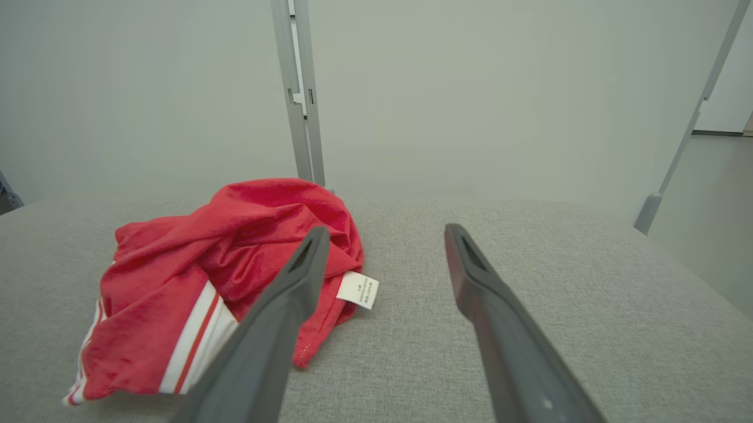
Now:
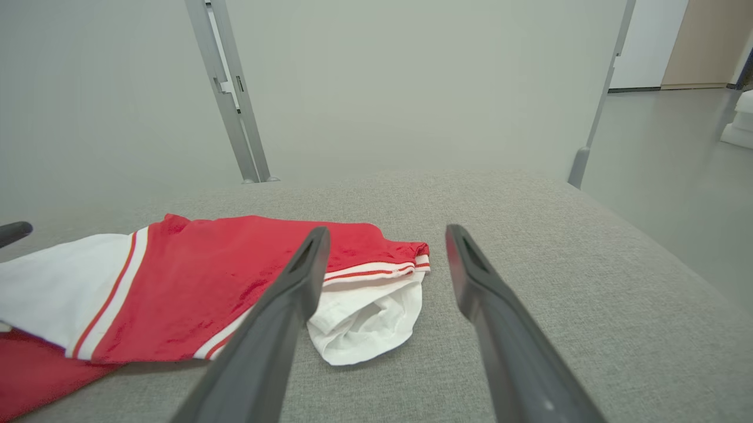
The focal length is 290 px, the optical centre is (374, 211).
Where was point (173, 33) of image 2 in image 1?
[258, 45]
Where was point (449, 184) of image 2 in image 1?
[513, 221]
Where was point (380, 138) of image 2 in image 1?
[436, 161]
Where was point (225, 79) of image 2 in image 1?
[297, 90]
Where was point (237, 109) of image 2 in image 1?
[304, 119]
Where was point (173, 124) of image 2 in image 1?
[245, 127]
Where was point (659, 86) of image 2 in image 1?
[741, 131]
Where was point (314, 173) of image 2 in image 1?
[367, 187]
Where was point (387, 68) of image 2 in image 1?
[454, 92]
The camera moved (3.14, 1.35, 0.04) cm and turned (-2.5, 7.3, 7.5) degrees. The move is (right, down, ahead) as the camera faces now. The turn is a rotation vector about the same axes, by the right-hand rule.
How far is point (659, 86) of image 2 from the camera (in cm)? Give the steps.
Same point in image 1: (741, 131)
Lens distortion: too large to triangulate
Estimated depth ≈ 247.7 cm
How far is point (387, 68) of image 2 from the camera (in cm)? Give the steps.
Same point in image 1: (454, 92)
Lens distortion: small
With the camera's turn undone = (454, 92) rotated by (2.5, -7.3, -7.5) degrees = (400, 73)
Disparity in x = 400 − 387 = 13 px
Pixels from centre = 400 − 374 = 26 px
Depth = (focal length × move right − pixels from centre × move ahead) / disparity = (290 × 3.14 − 26 × 0.04) / 13 = (910.6 − 1.04) / 13 = 909.56 / 13 = 70.0 cm
